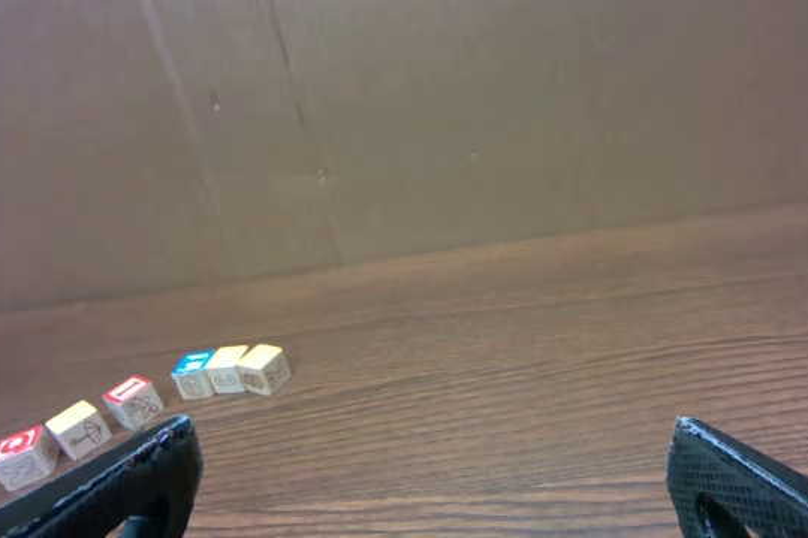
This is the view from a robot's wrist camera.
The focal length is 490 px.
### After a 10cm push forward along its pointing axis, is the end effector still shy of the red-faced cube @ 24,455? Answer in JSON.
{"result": true}

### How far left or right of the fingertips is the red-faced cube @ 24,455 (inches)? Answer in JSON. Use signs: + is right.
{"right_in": -12.2}

